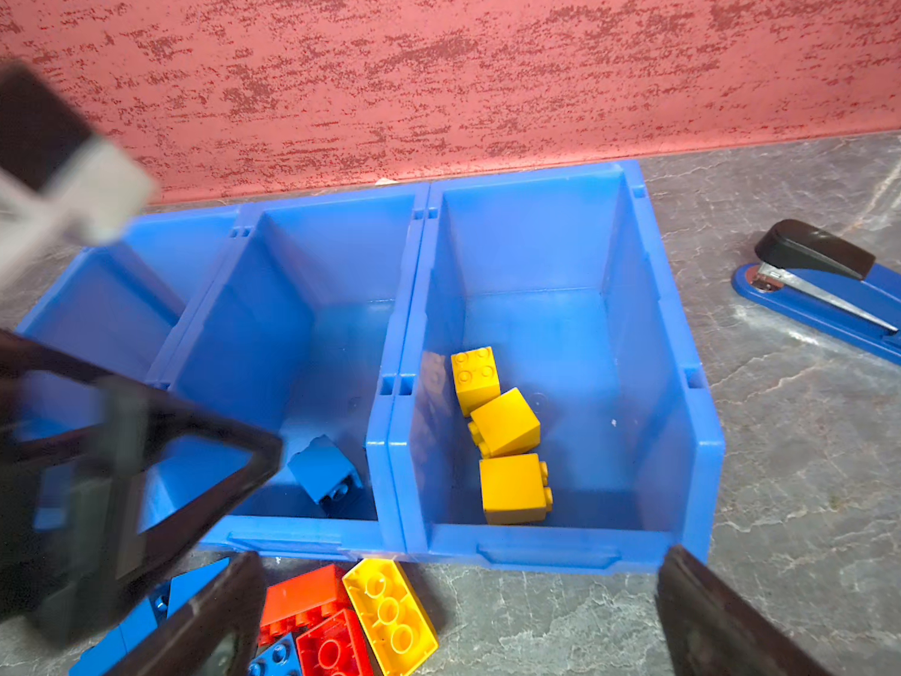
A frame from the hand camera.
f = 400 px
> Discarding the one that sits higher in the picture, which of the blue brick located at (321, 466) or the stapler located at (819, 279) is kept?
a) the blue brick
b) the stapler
a
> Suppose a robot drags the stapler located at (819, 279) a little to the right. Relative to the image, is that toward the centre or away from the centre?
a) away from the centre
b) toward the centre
a
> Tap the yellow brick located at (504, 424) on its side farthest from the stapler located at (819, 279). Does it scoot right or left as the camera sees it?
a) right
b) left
a
